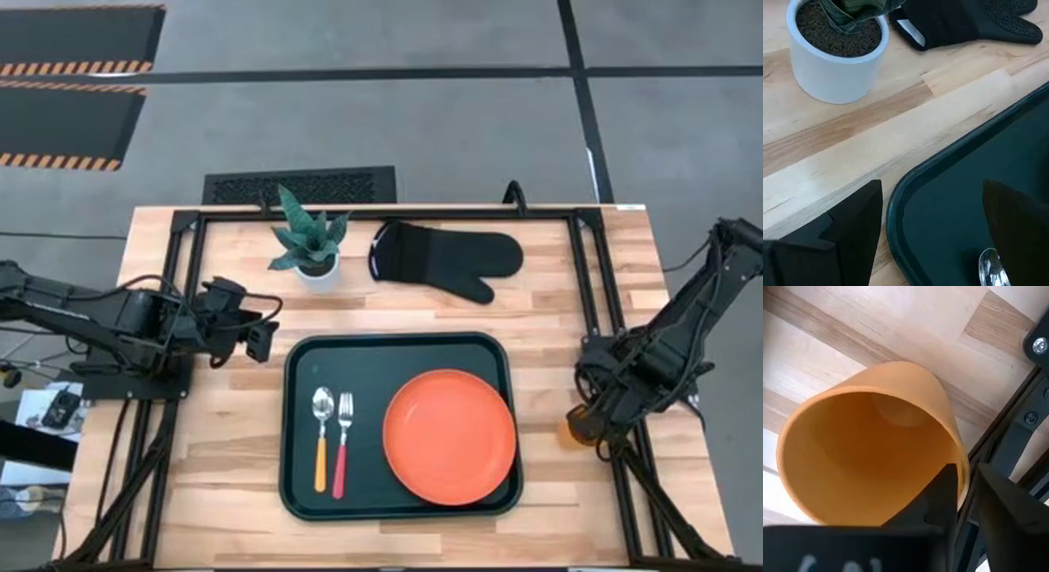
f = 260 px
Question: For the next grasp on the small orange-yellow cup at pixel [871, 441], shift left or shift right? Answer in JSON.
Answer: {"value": "left"}

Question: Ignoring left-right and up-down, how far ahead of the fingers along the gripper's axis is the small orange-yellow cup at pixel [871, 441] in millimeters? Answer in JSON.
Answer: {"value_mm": 56}

